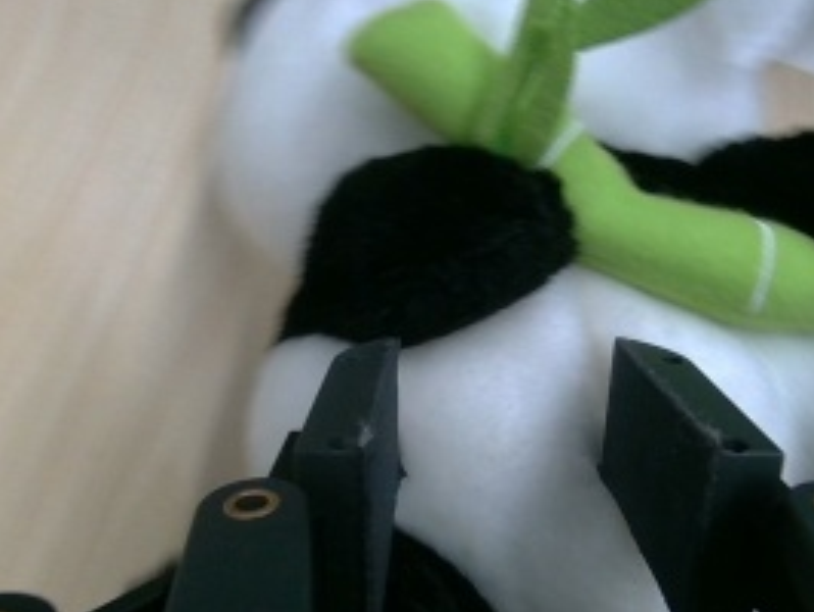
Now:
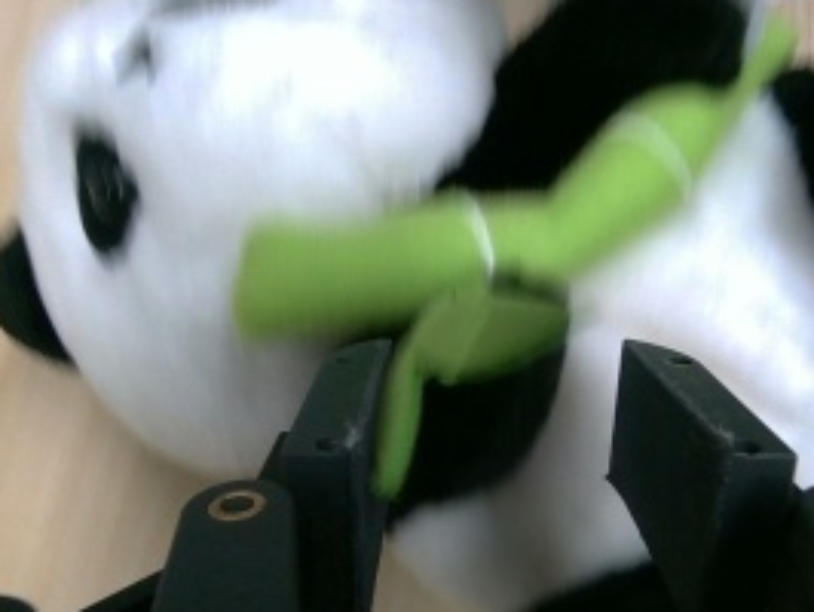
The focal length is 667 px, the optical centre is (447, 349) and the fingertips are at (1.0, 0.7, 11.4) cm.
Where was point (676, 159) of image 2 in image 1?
[765, 277]
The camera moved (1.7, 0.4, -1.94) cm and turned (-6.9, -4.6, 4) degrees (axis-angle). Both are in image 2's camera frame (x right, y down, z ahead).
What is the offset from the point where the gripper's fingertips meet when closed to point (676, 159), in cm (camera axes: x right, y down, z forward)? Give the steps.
In image 1: (765, 277)
Lens distortion: small
Without the rotation = (765, 277) rotated by (6.9, 4.6, -4) degrees = (833, 164)
Shift in x = 833 - 676 = 157 px
Pixels from centre = 833 - 447 = 386 px
Depth = (focal length · move right - pixels from centre · move ahead) / shift = (667 · 1.7 - 386 · (-1.94)) / 157 = (1133.9 - (-748.84)) / 157 = 1882.74 / 157 = 12.0 cm
Right of the camera = (x - centre x) · depth / focal length = (676 - 447) · 12.0 / 667 = 4.1 cm
Down from the camera = (y - centre y) · depth / focal length = (159 - 349) · 12.0 / 667 = -3.4 cm
Offset = (right, down, depth) - fingertips = (4.1, -3.4, 12.0) - (1.0, 0.7, 11.4) = (3.1, -4.1, 0.6) cm
Is that point where the fingertips would close? no
